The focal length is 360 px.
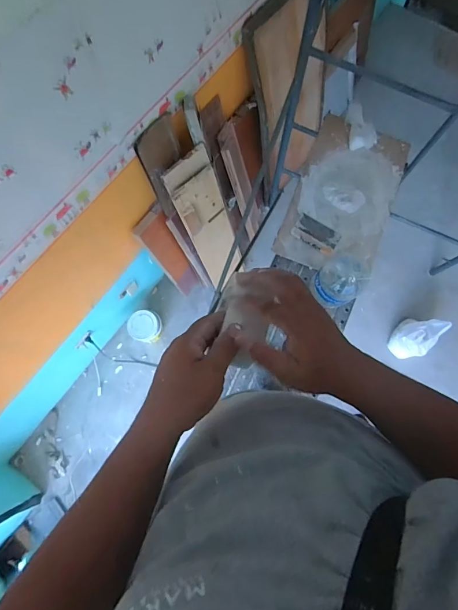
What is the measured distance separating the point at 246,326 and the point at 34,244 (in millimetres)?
1032

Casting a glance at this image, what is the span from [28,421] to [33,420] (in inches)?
1.41

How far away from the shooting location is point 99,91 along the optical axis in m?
0.983

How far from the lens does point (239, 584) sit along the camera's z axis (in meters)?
0.220

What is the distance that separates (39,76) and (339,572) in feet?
3.441

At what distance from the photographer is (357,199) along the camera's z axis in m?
1.466

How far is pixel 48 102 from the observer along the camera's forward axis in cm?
88.3

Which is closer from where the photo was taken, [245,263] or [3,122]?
[3,122]

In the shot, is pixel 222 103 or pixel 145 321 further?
pixel 145 321

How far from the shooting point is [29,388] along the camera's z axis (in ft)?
5.972

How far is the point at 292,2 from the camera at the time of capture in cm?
137.5

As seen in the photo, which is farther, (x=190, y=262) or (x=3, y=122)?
(x=190, y=262)

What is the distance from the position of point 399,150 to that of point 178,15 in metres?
1.034

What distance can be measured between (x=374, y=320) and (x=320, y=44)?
1502mm

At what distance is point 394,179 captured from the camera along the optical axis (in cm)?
149.0

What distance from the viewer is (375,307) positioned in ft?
6.969

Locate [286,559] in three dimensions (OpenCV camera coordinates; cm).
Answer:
(3.5, 15.2, 22.6)

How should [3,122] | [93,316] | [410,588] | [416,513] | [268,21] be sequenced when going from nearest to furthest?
[410,588] → [416,513] → [3,122] → [268,21] → [93,316]

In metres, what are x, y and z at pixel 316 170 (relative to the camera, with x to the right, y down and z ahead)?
(0.382, -0.592, 1.513)

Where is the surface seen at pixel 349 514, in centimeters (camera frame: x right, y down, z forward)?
(8.0, 13.6, 24.3)

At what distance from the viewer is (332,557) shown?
221 mm

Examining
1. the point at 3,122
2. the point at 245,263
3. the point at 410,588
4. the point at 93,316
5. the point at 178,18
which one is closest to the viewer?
the point at 410,588

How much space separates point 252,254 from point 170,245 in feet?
1.905
